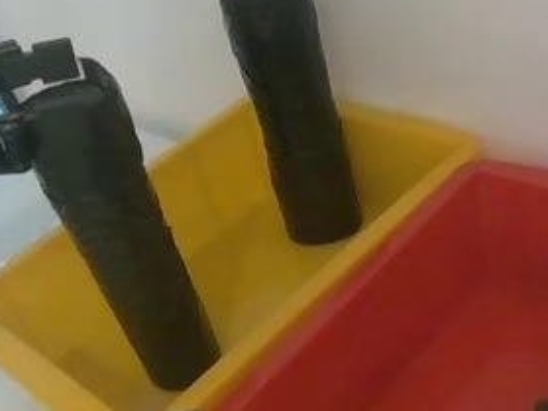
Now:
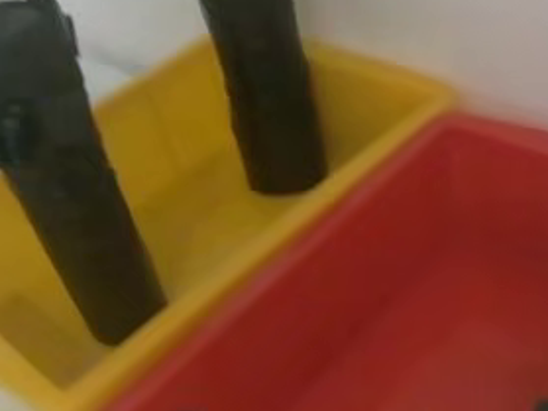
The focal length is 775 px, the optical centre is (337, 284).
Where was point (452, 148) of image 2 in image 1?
[481, 192]
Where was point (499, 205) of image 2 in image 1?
[528, 242]
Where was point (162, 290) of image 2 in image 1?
[214, 337]
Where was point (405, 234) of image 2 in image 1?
[442, 274]
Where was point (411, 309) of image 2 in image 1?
[450, 343]
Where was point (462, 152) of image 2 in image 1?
[490, 195]
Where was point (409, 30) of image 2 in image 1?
[434, 86]
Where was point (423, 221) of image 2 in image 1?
[457, 260]
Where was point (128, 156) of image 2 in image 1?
[176, 213]
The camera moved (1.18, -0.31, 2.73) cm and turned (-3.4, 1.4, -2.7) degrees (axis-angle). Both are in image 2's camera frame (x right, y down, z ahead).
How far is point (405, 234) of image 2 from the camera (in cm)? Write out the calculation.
In image 1: (442, 274)
Lens distortion: small
Without the rotation = (442, 274) rotated by (3.4, -1.4, 2.7) degrees = (424, 233)
Shift in x = 424 − 405 = 19 px
Pixels from centre = 424 − 337 = 87 px
Depth = (focal length × move right − pixels from centre × move ahead) / shift = (775 × 1.18 − 87 × 2.73) / 19 = (914.5 − 237.51) / 19 = 676.99 / 19 = 35.6 cm
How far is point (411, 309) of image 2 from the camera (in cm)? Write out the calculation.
In image 1: (450, 343)
Lens distortion: small
Without the rotation = (450, 343) rotated by (3.4, -1.4, 2.7) degrees = (429, 302)
Shift in x = 429 − 411 = 18 px
Pixels from centre = 429 − 337 = 92 px
Depth = (focal length × move right − pixels from centre × move ahead) / shift = (775 × 1.18 − 92 × 2.73) / 18 = (914.5 − 251.16) / 18 = 663.34 / 18 = 36.9 cm
